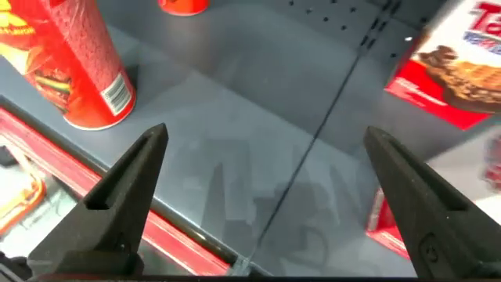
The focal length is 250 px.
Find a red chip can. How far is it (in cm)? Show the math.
Pixel: (56, 44)
Endpoints: (24, 76), (109, 39)
Size in the image = sqrt((109 - 24)^2 + (76 - 39)^2) = 93 px
True size: about 6.3 cm
Depth = focal length * true size / size in the image = 250 * 6.3 / 93 = 16.9 cm
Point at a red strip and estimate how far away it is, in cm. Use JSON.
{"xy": [162, 235], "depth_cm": 21.8}
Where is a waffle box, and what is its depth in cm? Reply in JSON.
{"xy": [446, 81], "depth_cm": 25.9}
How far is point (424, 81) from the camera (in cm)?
27.2
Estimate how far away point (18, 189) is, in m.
1.058
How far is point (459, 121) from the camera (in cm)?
28.6
